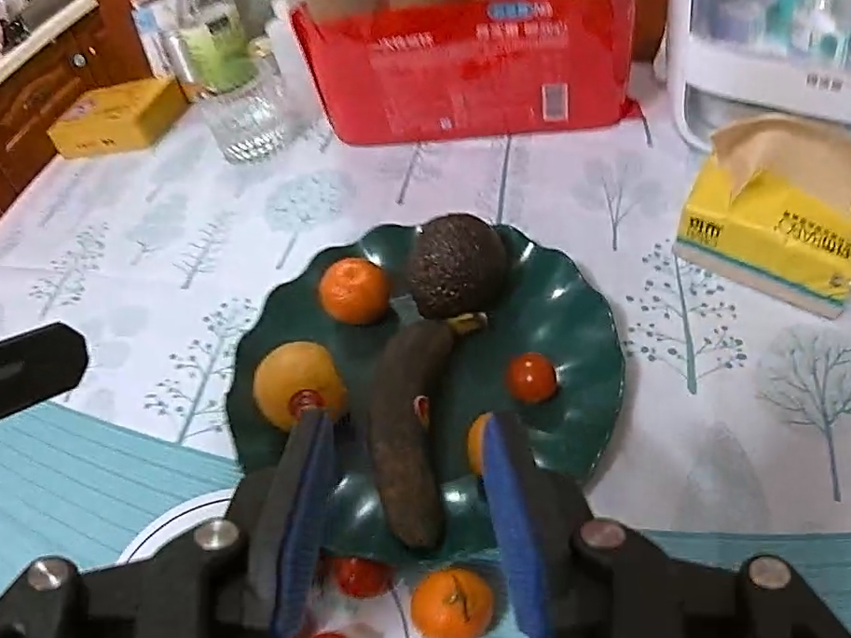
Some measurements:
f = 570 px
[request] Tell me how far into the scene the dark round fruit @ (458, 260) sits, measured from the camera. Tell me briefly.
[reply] Depth: 35 cm.
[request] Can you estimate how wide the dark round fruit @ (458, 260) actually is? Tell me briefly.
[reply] The dark round fruit @ (458, 260): about 6 cm.
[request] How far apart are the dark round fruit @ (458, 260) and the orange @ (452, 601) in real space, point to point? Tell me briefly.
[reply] approx 20 cm
